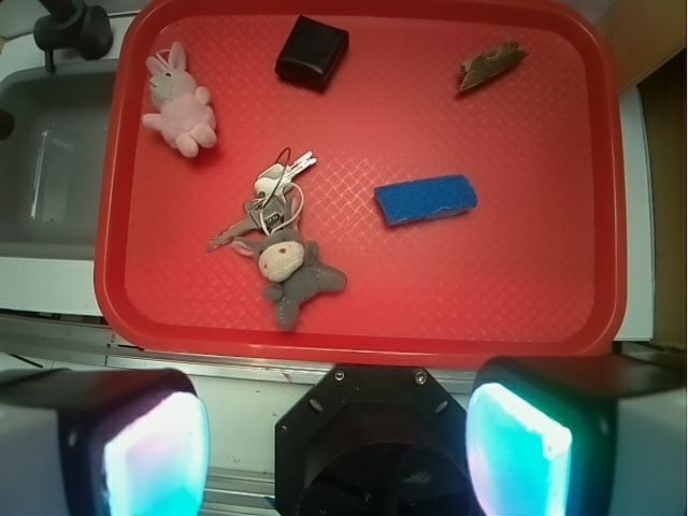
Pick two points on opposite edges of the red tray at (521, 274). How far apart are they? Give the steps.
True size ≈ 40.5 cm
Edges: (103, 183), (622, 183)
Size in pixels = 622 - 103 = 519 px
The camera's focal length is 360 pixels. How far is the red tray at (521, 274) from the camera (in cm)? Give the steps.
Depth = focal length × true size / size in pixels = 360 × 40.5 / 519 = 28.1 cm
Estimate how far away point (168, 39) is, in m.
0.292
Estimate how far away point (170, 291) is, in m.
0.275
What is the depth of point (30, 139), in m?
0.303
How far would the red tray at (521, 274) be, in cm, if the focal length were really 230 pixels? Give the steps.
Depth = focal length × true size / size in pixels = 230 × 40.5 / 519 = 17.9 cm
